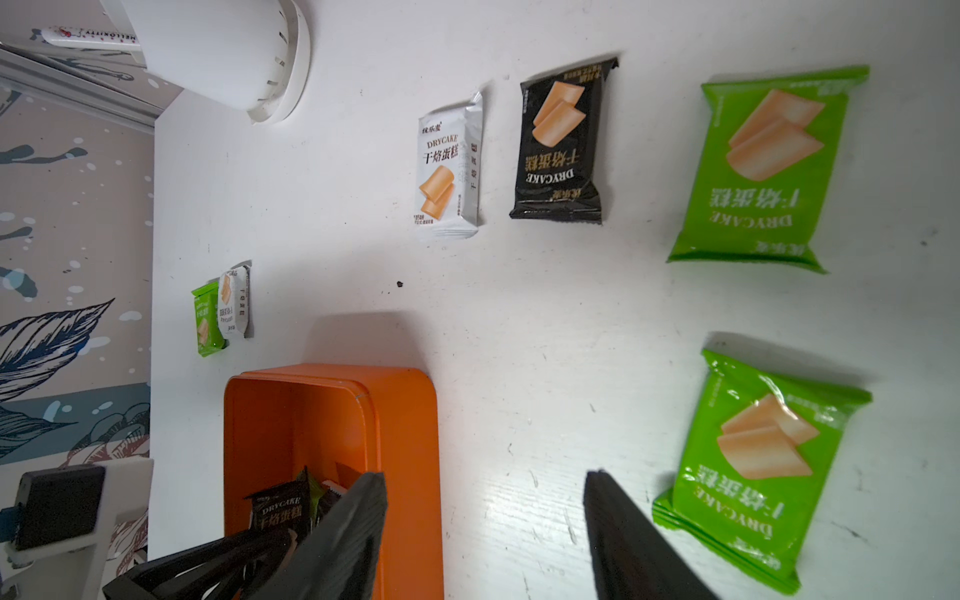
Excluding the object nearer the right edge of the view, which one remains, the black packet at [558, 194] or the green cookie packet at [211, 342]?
the green cookie packet
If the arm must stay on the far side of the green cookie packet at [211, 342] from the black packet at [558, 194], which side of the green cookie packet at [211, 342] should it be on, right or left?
left
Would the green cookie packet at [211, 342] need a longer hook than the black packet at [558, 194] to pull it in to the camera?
yes
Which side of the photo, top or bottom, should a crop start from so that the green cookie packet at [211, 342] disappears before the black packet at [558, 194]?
bottom
